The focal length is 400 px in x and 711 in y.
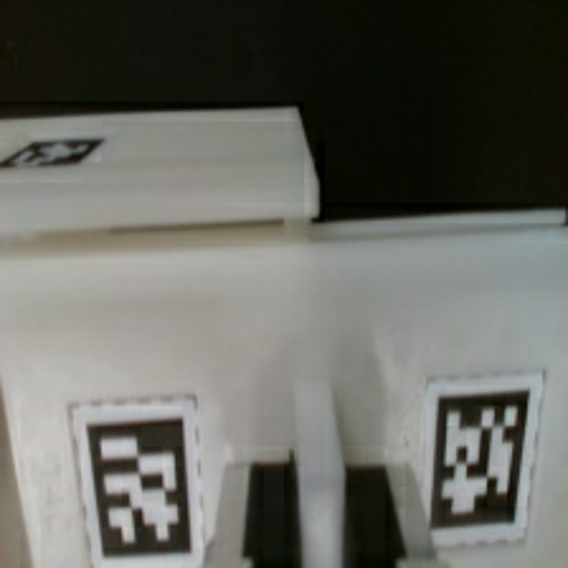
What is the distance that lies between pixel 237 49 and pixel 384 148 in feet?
0.164

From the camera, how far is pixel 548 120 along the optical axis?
5.15 inches

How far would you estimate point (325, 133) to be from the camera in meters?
0.129

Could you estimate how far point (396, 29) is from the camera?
0.405 ft

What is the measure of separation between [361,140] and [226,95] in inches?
1.72

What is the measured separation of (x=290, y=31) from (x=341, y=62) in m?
0.017

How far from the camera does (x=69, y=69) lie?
122 mm

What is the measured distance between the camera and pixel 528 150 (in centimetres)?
13.3

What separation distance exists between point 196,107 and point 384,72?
60 millimetres

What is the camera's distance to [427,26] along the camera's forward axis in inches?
4.87

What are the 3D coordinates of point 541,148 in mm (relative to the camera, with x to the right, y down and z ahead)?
(84, -24, 133)

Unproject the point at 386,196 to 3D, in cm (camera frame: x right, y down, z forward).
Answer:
(3.3, -1.6, 13.4)

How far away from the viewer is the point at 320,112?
0.128 metres

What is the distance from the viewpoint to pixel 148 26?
4.75 inches

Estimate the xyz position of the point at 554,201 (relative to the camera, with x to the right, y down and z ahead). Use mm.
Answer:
(90, -15, 136)

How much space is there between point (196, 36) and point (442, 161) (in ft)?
0.268

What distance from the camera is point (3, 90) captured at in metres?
0.122
